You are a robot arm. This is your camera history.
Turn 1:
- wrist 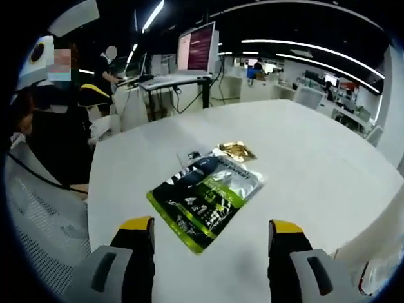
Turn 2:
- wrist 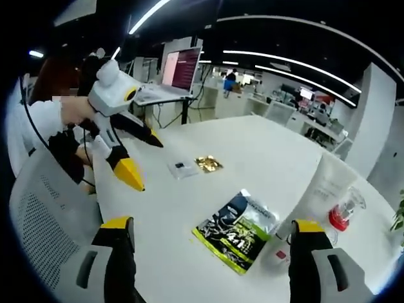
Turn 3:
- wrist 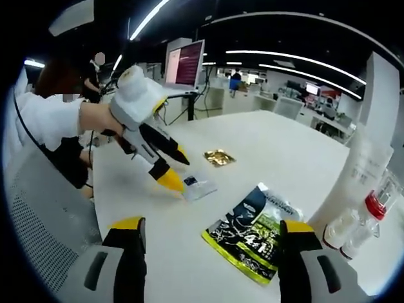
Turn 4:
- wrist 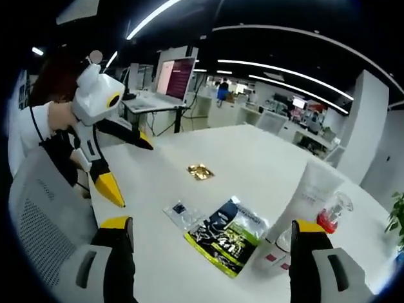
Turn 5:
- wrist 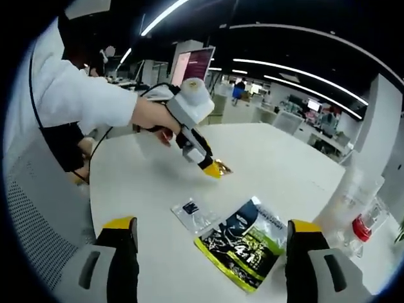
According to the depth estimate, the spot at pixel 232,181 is 0.313 m from the camera.
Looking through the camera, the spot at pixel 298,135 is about 1.825 m away.
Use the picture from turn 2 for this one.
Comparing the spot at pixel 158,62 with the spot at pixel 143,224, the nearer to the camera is the spot at pixel 143,224.
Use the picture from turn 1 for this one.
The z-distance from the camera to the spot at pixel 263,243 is 0.120 m.
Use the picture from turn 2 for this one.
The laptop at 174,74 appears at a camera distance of 0.662 m.
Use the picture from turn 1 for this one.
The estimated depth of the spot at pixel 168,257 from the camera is 0.114 m.
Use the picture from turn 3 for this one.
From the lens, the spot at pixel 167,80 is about 0.743 m away.
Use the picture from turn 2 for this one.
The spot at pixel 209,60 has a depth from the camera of 4.550 m.
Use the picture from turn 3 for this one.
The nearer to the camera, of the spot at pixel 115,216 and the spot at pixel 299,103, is the spot at pixel 115,216.
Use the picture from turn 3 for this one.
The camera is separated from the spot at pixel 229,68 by 4.708 m.
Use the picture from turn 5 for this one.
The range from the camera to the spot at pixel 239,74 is 4.775 m.
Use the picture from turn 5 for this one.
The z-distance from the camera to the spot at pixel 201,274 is 0.122 m.
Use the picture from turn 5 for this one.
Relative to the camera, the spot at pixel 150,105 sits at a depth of 0.210 m.
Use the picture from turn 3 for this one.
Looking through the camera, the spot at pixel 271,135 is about 0.519 m away.
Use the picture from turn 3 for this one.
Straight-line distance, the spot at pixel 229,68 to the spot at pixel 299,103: 4.270 m.
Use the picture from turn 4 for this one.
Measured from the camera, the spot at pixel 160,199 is 0.282 m away.
